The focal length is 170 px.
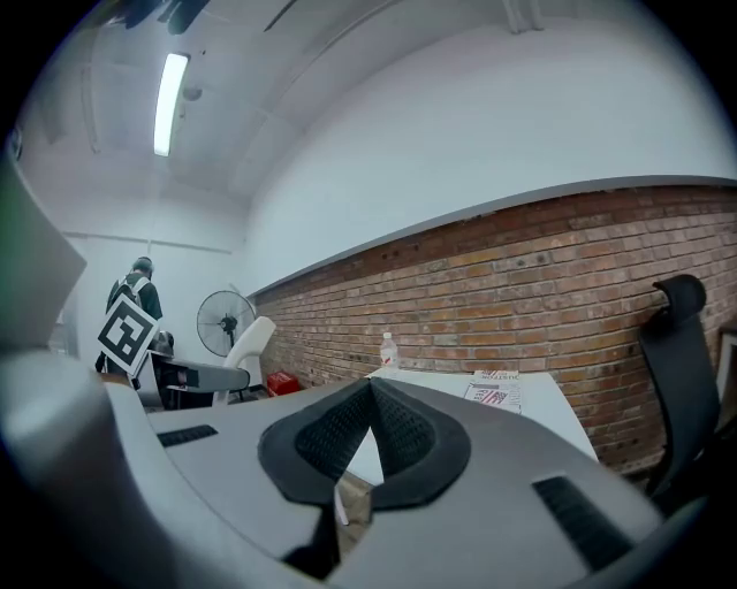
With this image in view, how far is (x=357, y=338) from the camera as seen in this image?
1076mm

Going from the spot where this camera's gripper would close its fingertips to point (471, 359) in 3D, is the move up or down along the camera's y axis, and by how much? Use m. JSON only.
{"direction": "down", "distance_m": 0.237}

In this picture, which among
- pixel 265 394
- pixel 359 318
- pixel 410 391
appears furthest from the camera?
pixel 265 394

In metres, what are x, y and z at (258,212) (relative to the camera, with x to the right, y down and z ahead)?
(-1.644, -1.195, 2.167)

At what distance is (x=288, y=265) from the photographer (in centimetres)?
140.6

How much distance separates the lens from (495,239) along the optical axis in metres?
0.633

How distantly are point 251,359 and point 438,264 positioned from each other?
111.69 inches

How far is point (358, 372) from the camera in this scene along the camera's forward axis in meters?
1.060

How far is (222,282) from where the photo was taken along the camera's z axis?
219.1 cm

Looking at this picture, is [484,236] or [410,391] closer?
[410,391]

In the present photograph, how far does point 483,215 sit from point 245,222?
133.08 inches

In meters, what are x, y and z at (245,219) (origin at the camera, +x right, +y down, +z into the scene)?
(-2.183, -1.305, 2.536)

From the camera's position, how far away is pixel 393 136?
0.798m

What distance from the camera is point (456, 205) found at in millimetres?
612

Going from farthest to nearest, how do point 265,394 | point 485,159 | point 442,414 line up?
point 265,394, point 485,159, point 442,414

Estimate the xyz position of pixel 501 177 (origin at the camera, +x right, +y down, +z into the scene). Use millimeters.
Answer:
(499, -443, 498)

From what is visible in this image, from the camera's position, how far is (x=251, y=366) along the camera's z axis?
2.251m

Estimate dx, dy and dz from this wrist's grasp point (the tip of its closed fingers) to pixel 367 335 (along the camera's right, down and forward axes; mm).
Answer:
(-9, 199, 921)

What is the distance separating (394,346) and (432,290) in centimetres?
32.4

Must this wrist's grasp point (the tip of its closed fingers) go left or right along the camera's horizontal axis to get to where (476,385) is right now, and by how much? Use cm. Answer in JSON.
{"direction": "right", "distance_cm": 36.6}

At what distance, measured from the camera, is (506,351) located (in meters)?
0.590

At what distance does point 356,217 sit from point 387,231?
0.246m

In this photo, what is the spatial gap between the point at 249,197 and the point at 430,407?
12.182 ft

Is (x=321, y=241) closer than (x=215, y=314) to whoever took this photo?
Yes

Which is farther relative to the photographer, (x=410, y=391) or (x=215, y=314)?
(x=215, y=314)

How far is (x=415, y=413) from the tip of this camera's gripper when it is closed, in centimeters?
4.7

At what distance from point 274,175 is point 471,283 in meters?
2.619
